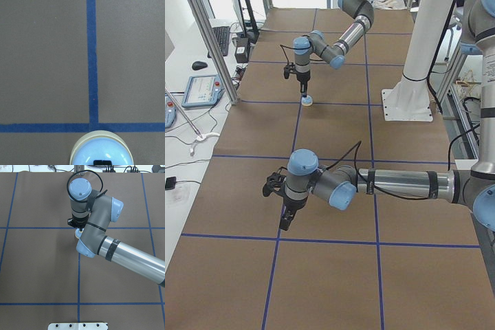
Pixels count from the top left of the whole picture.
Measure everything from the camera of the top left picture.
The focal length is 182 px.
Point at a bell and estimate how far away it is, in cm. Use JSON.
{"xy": [101, 148], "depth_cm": 16.2}
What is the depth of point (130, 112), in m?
0.195
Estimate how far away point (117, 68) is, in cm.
19.6
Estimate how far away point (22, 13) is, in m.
0.198
